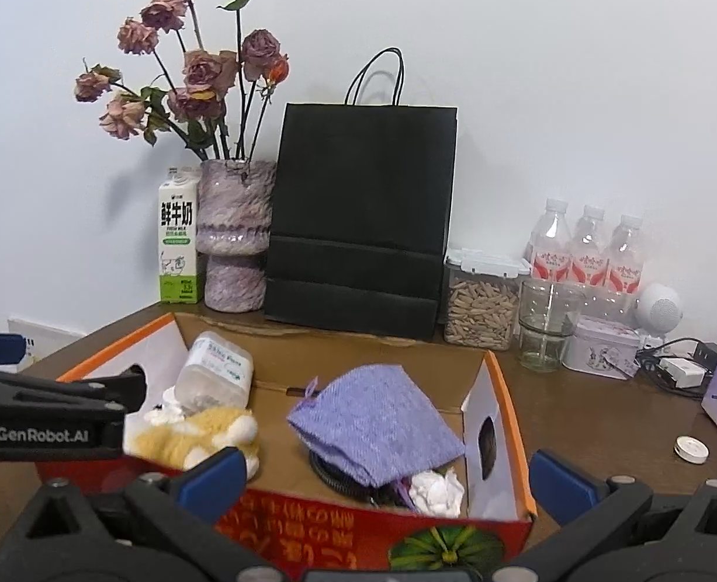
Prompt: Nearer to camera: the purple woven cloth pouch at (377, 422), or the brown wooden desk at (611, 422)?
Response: the purple woven cloth pouch

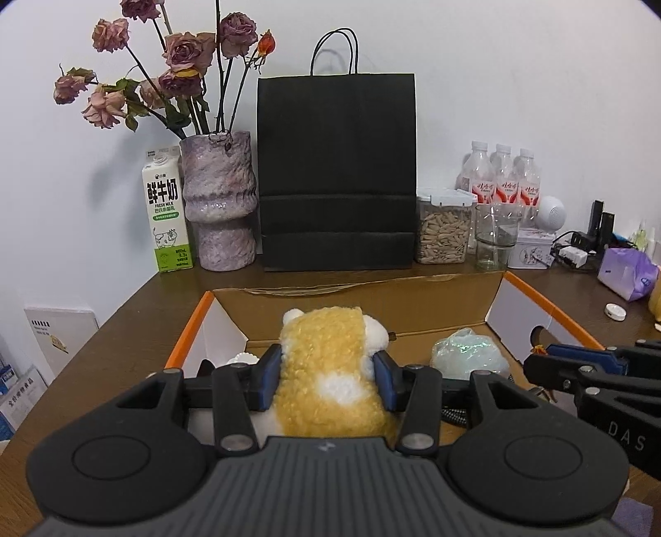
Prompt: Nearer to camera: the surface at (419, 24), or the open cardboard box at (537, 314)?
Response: the open cardboard box at (537, 314)

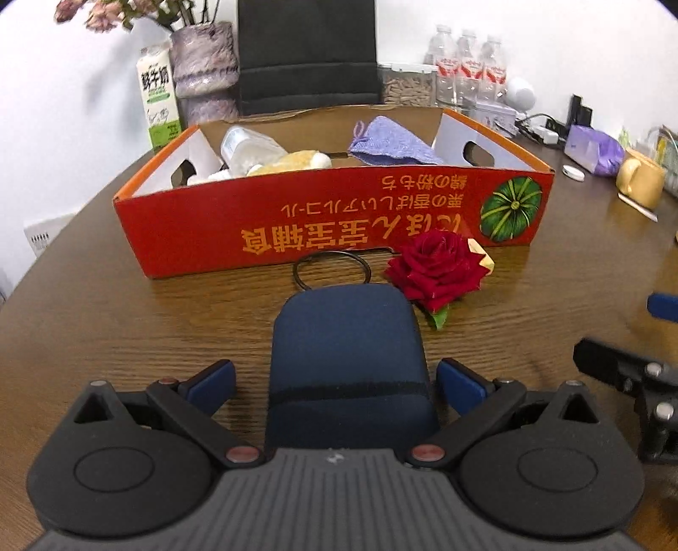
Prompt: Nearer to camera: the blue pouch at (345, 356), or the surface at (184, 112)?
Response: the blue pouch at (345, 356)

